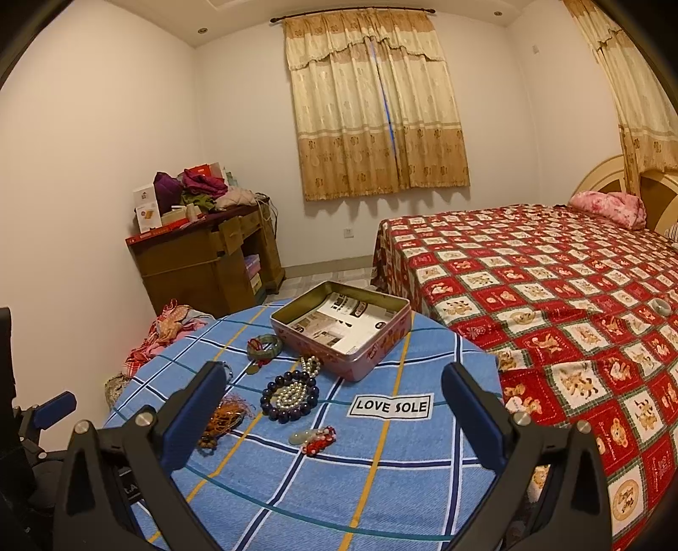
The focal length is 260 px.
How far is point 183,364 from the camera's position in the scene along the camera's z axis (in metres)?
0.408

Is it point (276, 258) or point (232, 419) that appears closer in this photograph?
point (232, 419)

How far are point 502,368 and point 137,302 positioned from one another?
65.01 inches

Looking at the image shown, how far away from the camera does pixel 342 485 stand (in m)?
0.192

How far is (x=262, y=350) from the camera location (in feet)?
1.349

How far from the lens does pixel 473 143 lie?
1.853 m

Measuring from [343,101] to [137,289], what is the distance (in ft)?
6.858

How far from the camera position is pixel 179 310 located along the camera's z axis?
122.6cm

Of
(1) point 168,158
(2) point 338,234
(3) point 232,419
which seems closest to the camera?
(3) point 232,419

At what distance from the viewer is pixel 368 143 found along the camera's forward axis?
191.7 cm

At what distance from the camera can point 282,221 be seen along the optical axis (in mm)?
2299

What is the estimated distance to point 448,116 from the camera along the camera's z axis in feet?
5.732

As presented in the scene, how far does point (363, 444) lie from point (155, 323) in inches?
55.70

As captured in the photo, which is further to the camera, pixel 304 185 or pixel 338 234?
pixel 338 234

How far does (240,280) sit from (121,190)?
0.956m

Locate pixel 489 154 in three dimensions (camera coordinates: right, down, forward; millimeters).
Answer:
(1494, -1271, 1873)

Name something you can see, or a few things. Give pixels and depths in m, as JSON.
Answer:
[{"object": "pink rectangular tin", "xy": [343, 335], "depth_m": 0.432}]

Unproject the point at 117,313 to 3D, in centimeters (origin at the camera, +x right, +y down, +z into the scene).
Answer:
(-113.9, 13.1, 103.5)
